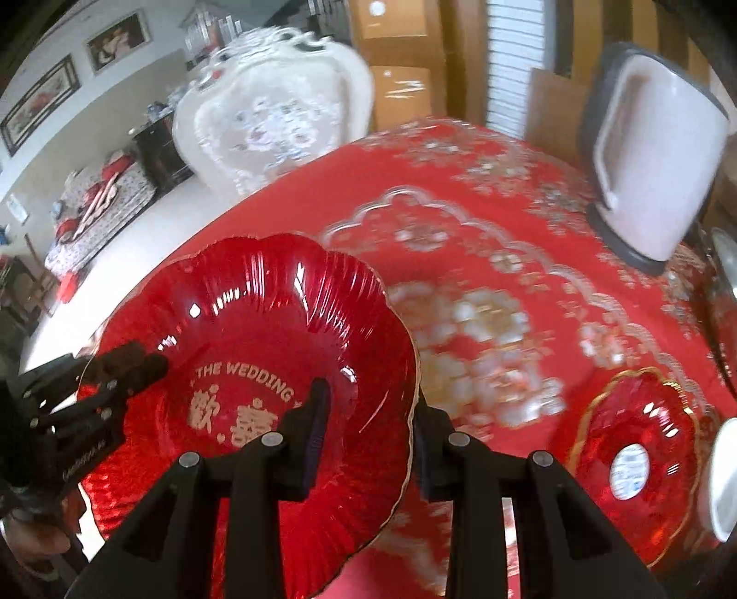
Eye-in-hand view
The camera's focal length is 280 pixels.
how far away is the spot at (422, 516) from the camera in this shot 13.8 cm
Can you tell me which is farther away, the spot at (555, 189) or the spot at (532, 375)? the spot at (555, 189)
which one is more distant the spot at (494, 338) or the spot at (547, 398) the spot at (494, 338)
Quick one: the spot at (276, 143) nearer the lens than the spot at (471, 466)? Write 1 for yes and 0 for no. 0
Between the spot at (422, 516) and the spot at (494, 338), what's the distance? 13.5 cm
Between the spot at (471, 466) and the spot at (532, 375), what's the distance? 14.5 cm
